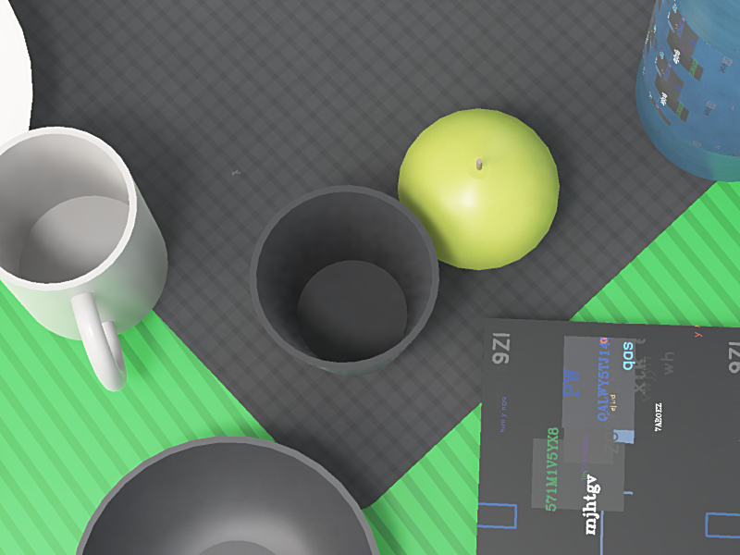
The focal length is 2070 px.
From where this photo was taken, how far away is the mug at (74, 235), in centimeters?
~97.4 centimetres
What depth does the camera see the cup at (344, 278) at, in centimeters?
~96.3 centimetres
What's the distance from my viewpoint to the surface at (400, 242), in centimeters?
~92.4 centimetres
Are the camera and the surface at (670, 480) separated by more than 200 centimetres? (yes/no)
no
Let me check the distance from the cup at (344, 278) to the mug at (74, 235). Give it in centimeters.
~12.9 centimetres
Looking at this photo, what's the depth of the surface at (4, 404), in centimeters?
~96.2 centimetres
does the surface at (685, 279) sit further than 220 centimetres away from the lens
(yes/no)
no
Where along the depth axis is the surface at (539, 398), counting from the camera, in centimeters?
~93.8 centimetres
